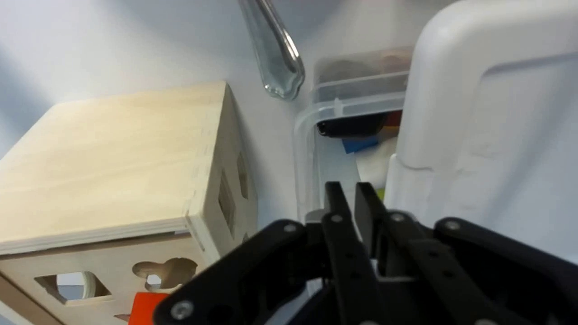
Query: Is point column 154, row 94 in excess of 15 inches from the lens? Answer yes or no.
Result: no
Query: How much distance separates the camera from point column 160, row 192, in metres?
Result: about 0.173 metres
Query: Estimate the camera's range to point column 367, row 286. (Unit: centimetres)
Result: about 8.4 centimetres
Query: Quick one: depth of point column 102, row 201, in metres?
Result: about 0.174 metres
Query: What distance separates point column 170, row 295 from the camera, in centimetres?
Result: about 8.9 centimetres
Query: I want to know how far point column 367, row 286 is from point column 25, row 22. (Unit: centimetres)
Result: about 28.8 centimetres
